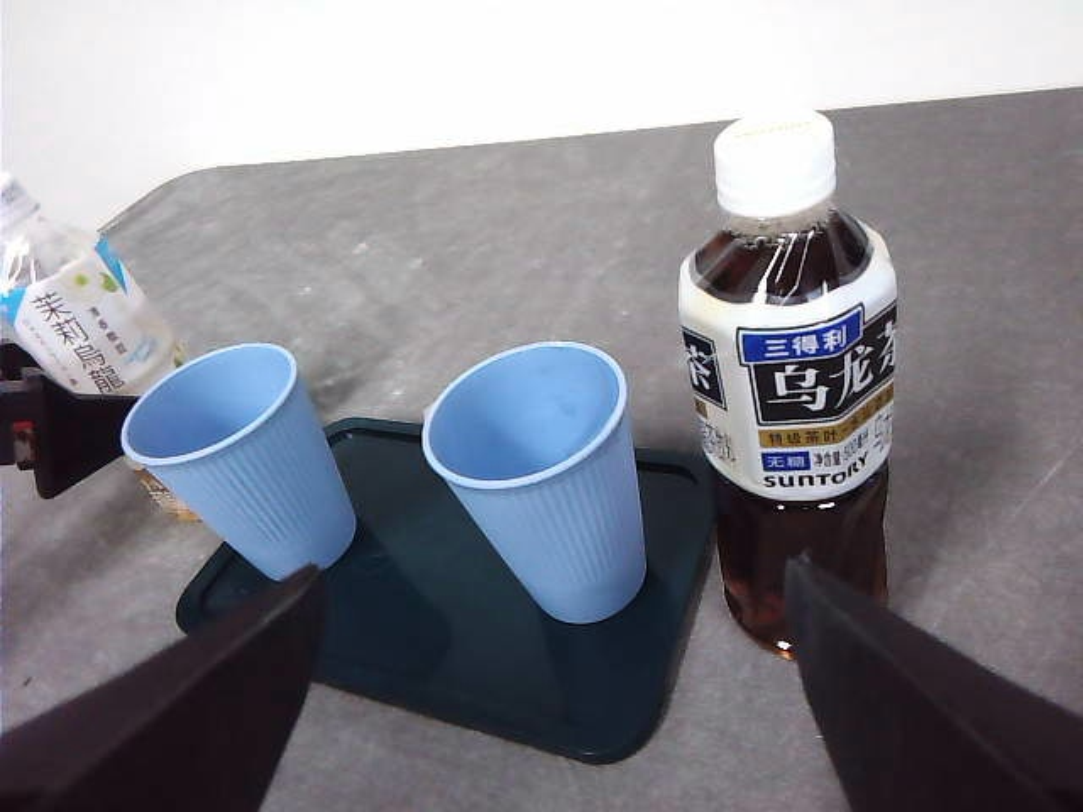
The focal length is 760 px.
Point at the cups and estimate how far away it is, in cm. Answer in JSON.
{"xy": [246, 459], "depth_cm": 32.9}
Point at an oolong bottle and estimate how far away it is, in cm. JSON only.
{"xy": [787, 389], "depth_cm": 21.8}
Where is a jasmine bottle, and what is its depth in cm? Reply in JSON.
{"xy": [76, 312], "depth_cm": 35.4}
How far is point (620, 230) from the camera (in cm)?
59.0
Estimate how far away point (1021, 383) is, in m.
0.39
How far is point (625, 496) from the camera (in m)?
0.30
